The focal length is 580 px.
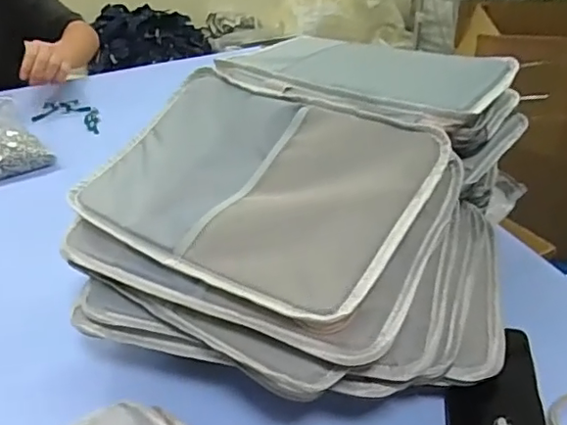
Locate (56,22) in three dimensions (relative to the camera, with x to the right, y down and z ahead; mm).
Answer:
(-540, -453, 1349)

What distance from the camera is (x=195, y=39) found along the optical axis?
219.8cm

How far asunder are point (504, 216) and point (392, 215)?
83.1cm

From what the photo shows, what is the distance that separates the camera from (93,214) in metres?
0.50

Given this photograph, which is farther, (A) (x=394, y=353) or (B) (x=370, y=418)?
(B) (x=370, y=418)

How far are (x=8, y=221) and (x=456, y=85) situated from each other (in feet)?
1.99

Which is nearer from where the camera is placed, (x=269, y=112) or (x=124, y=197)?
(x=124, y=197)

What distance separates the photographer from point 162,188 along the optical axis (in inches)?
20.03

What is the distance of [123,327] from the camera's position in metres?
0.50

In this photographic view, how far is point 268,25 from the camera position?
241.7 centimetres

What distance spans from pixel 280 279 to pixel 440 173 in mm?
161

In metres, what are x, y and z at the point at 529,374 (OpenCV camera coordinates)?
(0.223, 0.148, 0.536)

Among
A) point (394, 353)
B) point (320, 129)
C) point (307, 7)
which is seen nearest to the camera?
point (394, 353)

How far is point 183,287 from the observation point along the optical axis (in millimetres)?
464

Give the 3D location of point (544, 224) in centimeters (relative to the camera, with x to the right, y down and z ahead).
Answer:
(80.3, 3.8, 181.6)

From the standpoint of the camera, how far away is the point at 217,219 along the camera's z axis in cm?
49.0

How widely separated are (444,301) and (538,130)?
1.41 meters

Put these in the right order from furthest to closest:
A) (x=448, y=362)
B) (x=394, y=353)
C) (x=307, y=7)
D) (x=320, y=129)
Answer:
(x=307, y=7) → (x=320, y=129) → (x=448, y=362) → (x=394, y=353)

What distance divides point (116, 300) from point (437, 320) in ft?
0.89

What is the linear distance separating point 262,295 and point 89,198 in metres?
0.20

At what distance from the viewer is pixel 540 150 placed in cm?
173.5

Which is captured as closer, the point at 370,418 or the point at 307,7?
the point at 370,418

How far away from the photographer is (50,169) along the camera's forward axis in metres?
0.90
